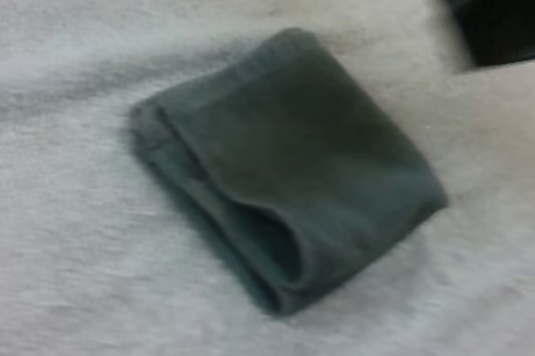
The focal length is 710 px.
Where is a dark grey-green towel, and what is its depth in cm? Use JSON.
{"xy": [306, 182], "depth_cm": 40.7}
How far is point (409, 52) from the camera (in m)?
0.524
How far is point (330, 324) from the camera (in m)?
0.382
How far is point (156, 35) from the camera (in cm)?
41.3
